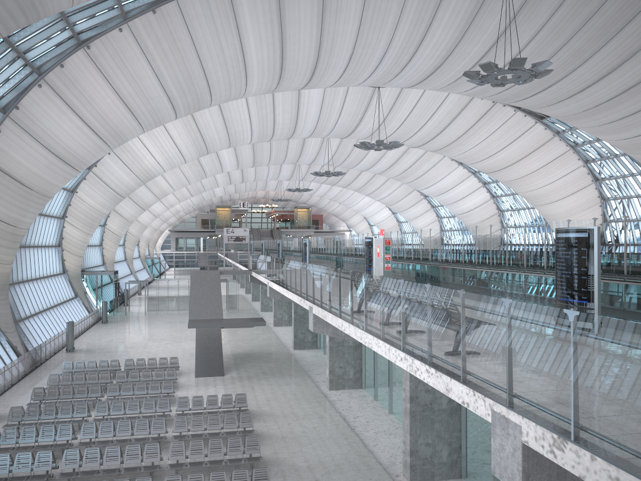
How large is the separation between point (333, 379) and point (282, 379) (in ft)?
9.69

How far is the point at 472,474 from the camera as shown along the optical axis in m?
15.2

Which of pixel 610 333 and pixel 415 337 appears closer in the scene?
pixel 610 333

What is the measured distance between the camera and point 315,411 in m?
21.9

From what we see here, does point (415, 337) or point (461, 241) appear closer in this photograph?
point (415, 337)

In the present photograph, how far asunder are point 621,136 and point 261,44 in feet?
86.3

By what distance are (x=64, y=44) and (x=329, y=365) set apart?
708 inches

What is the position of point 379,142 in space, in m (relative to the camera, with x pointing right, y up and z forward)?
(4.46, 7.47, 42.33)

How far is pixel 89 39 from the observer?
23787 mm

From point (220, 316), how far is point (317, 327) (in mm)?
13636

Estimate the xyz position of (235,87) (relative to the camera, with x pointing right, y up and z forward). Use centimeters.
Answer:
(-476, 856, 3118)

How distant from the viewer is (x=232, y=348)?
3501cm

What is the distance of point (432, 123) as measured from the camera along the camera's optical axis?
49.6 meters

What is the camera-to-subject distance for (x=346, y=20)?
27703 millimetres

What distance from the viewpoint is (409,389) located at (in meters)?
15.5

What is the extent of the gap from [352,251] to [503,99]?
50.8ft

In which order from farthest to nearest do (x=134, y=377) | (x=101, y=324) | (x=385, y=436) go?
(x=101, y=324) > (x=134, y=377) > (x=385, y=436)

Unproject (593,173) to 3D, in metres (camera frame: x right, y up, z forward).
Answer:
(25.30, 6.19, 51.51)

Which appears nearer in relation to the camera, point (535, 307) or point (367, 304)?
point (535, 307)

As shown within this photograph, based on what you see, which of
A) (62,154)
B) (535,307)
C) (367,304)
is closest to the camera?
(535,307)

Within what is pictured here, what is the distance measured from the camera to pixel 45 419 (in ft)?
65.6

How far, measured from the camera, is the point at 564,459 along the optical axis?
15.0ft

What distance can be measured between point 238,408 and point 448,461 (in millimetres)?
9489
